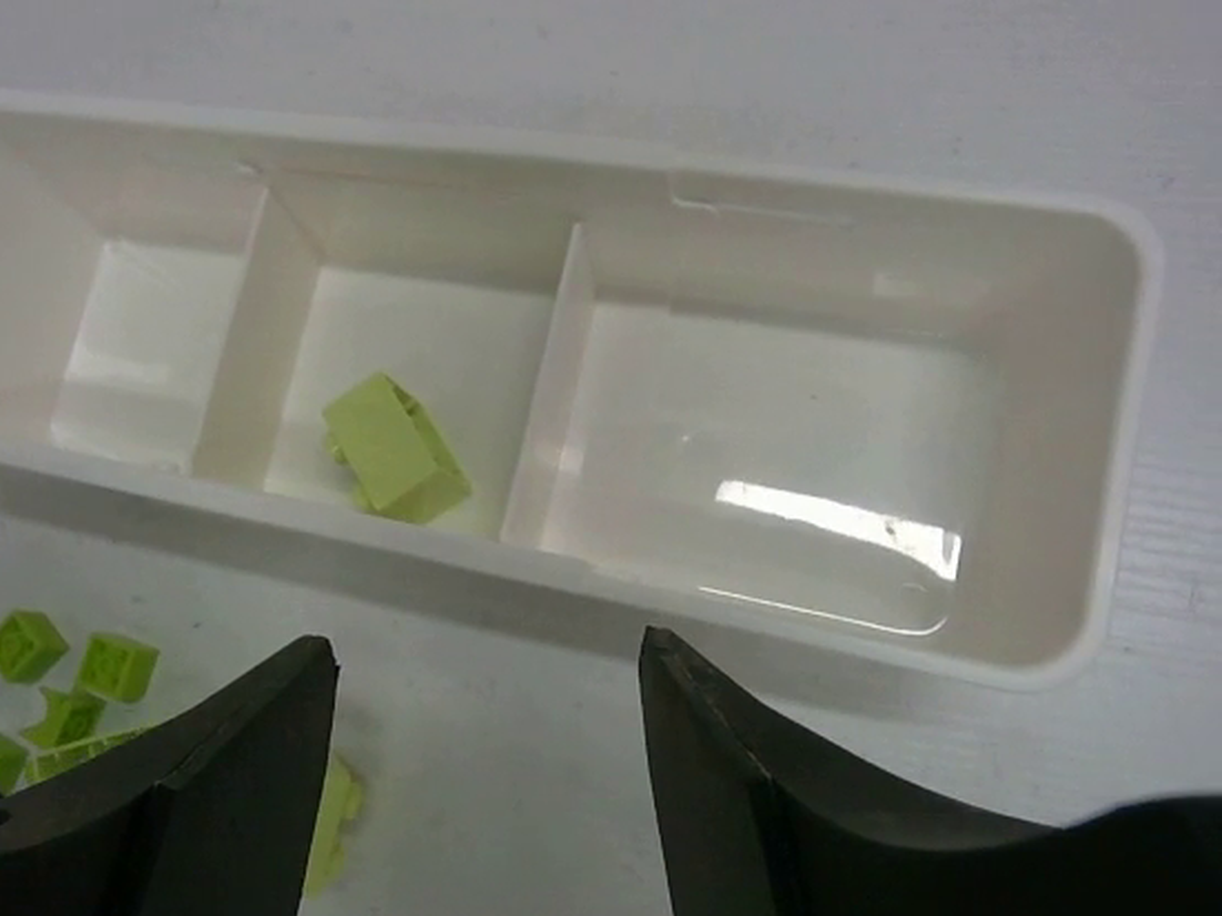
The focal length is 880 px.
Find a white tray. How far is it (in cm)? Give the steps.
Location: (1045, 466)
Edge pixels: (467, 569), (552, 140)
Span in pixels = √((552 − 467)² + (569 − 140)²) = 437 px
True span ≈ 9.6 cm
Depth = focal length × true span / span in pixels = 880 × 9.6 / 437 = 19.3 cm
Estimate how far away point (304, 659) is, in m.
0.131
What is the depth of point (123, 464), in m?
0.204
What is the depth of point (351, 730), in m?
0.248
